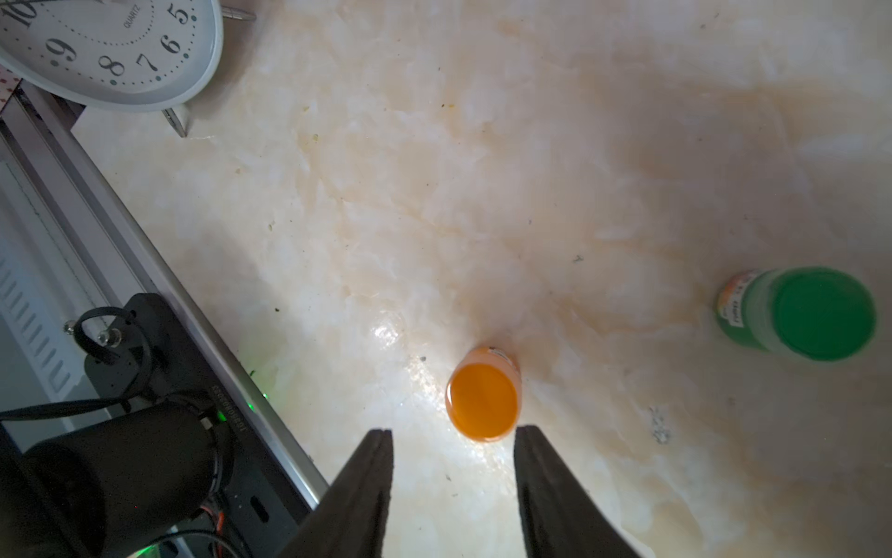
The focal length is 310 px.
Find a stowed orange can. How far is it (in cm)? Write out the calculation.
Location: (484, 382)
Opposite edges: (445, 394), (521, 394)
Apparent span = 521 - 445 = 76 px
Physical span ≈ 3.2 cm
Depth = focal length × physical span / apparent span = 310 × 3.2 / 76 = 13.1 cm
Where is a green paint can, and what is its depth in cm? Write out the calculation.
Location: (800, 310)
Opposite edges: (788, 353), (804, 267)
Apparent span = √((804 - 788)² + (353 - 267)²) = 87 px
Physical span ≈ 3.0 cm
Depth = focal length × physical span / apparent span = 310 × 3.0 / 87 = 10.7 cm
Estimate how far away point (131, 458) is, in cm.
14.7
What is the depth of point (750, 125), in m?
0.147
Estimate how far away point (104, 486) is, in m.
0.135
